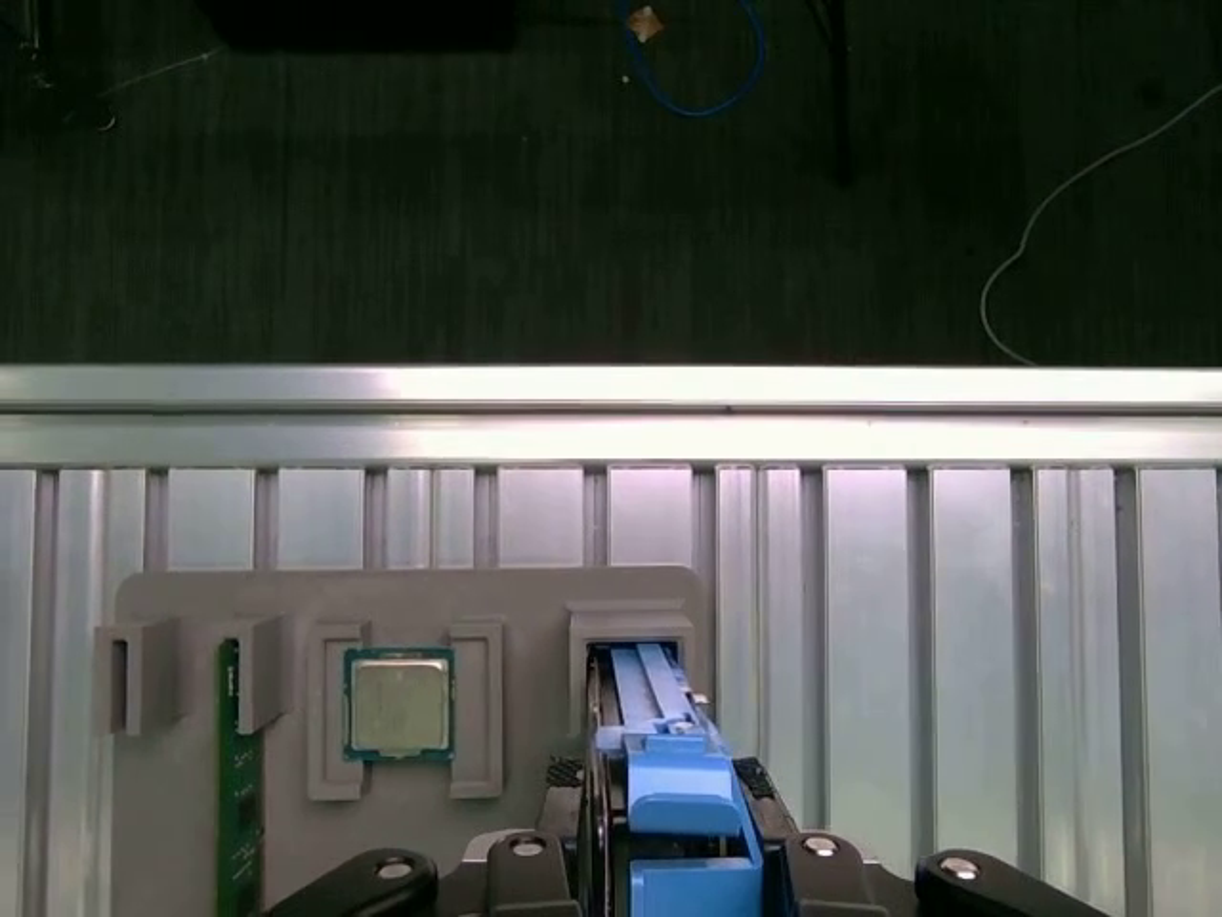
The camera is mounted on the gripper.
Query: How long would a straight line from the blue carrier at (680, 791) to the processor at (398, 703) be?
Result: 6 in.
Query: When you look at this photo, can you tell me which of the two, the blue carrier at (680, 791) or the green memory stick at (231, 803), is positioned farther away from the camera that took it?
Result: The green memory stick.
